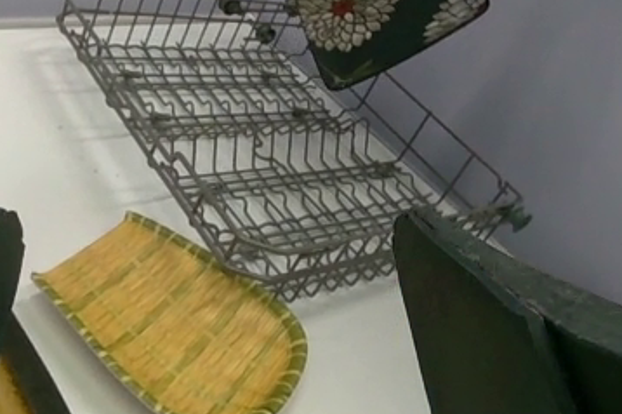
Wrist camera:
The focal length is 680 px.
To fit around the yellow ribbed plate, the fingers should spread 206 mm.
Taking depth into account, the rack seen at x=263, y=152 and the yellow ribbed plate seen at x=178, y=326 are 313 mm apart.
